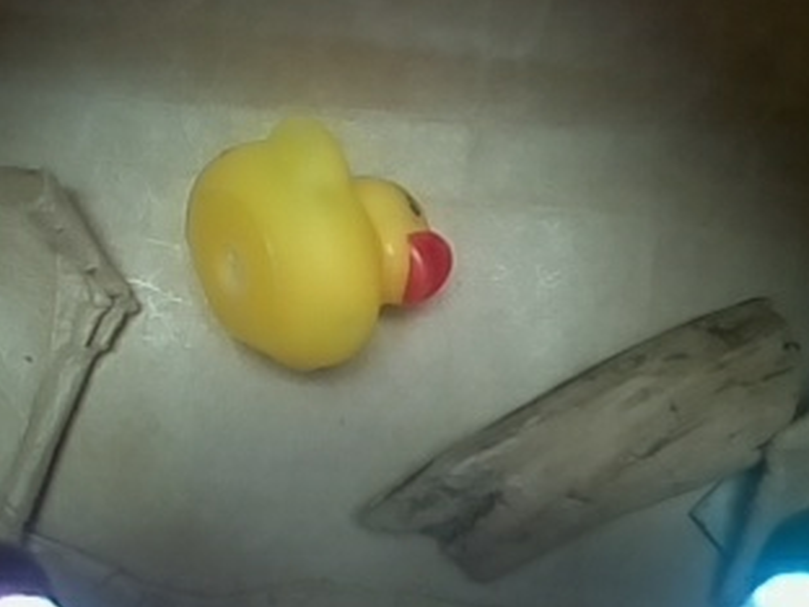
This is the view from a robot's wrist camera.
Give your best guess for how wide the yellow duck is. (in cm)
2.9 centimeters
